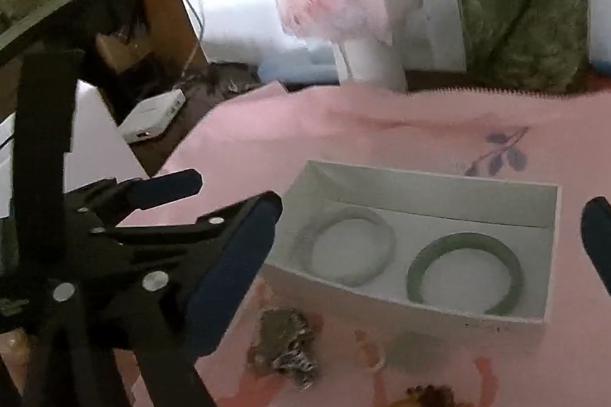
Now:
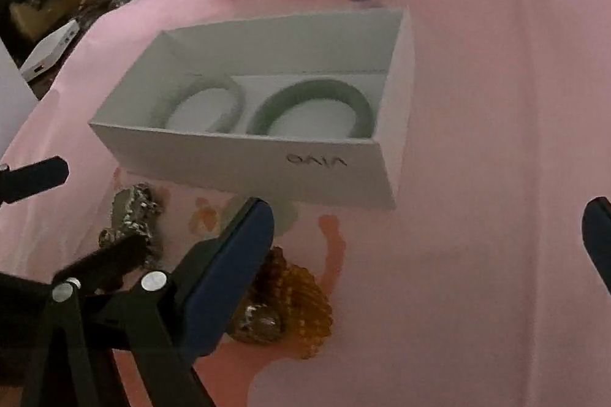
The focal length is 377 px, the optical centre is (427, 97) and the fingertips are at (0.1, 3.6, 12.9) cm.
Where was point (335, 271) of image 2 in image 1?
[489, 401]
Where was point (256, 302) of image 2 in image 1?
out of view
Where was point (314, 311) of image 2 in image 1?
out of view
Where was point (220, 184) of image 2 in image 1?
[380, 323]
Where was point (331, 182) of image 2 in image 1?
[495, 339]
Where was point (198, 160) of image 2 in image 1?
[362, 309]
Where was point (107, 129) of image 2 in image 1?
[268, 267]
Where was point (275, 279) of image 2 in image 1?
out of view
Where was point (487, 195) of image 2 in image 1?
out of view
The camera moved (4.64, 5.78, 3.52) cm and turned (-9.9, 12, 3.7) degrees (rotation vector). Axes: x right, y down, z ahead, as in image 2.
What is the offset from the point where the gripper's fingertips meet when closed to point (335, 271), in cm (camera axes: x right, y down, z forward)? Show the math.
Match in image 1: (489, 401)
Lens distortion: too large to triangulate
Depth ≈ 14.3 cm
Right of the camera ≈ -3.9 cm
Down from the camera ≈ 7.3 cm
From the fingertips = (right, down, depth) − fingertips = (-3.9, 7.3, 14.3) − (0.1, 3.6, 12.9) = (-4.0, 3.7, 1.4) cm
Between the fingers? no
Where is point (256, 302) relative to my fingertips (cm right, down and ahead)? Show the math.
Match in image 1: out of view, so can't triangulate
Depth ≈ 11.9 cm
Right of the camera ≈ -6.6 cm
Down from the camera ≈ 7.9 cm
From the fingertips = (right, down, depth) − fingertips = (-6.6, 7.9, 11.9) − (0.1, 3.6, 12.9) = (-6.7, 4.3, -1.0) cm
Between the fingers? no
